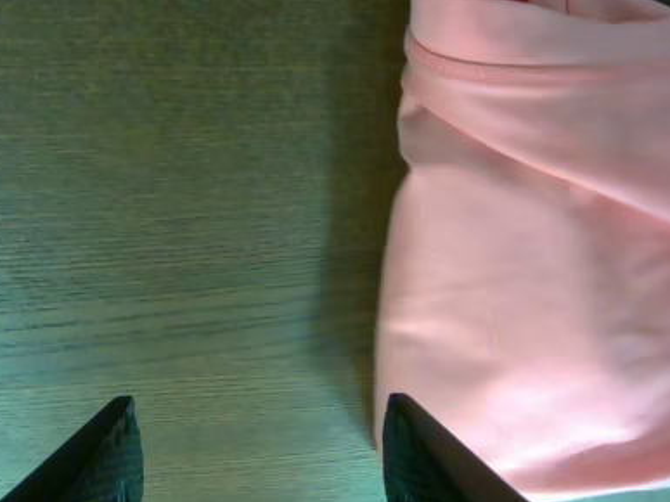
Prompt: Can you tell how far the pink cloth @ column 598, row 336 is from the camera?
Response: 21.4 centimeters

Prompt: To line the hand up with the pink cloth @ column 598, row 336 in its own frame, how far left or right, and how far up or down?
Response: right 12.8 centimeters, down 6.0 centimeters

